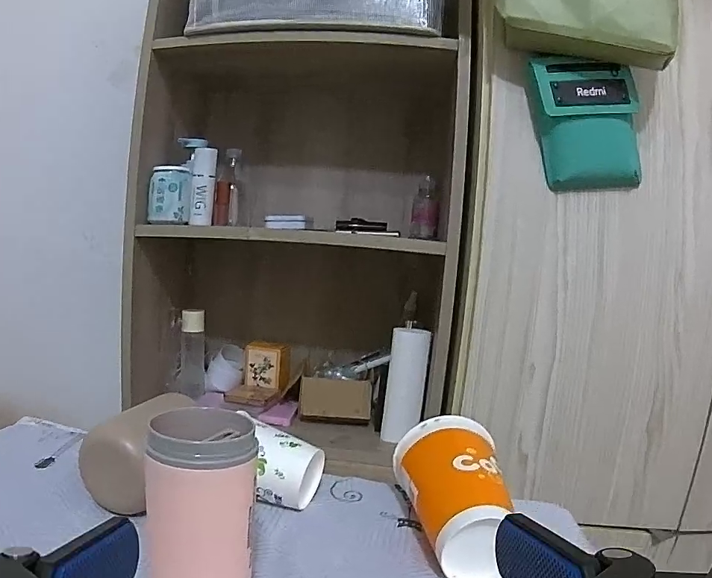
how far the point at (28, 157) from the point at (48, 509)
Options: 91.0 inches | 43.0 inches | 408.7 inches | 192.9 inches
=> 43.0 inches
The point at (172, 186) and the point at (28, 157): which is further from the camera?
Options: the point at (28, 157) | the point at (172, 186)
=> the point at (28, 157)
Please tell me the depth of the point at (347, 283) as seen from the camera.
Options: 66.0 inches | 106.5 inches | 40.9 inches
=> 40.9 inches
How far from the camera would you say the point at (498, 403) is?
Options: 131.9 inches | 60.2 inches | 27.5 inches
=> 27.5 inches
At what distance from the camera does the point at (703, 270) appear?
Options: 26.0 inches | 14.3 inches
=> 26.0 inches
